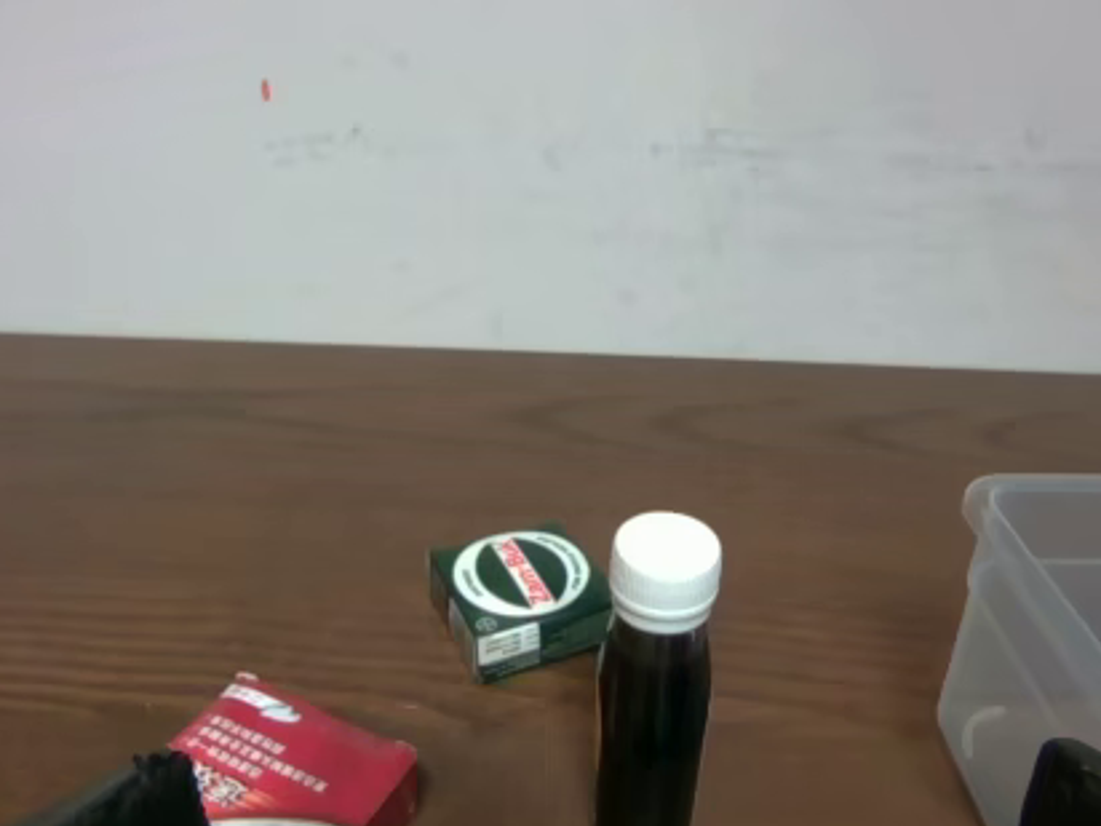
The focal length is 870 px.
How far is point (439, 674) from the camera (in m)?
0.345
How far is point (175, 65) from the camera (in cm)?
52.4
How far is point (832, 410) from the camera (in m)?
0.562
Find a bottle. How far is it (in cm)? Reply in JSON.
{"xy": [656, 669], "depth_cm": 23.6}
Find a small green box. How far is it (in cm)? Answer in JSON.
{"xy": [519, 589], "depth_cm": 34.9}
